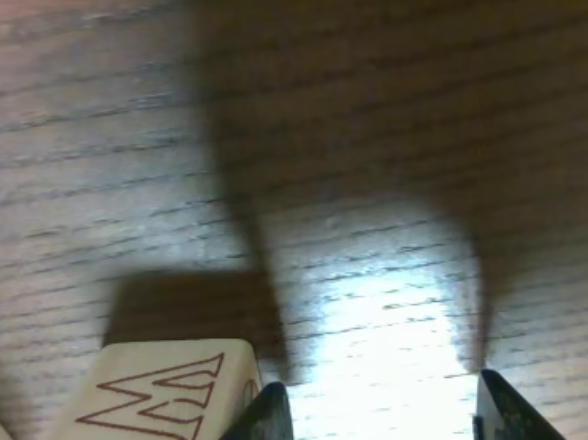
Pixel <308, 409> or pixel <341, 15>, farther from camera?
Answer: Pixel <308, 409>
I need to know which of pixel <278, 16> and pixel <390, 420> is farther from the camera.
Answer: Pixel <390, 420>
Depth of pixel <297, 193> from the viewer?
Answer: About 8.6 cm
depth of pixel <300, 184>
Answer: About 8.5 cm
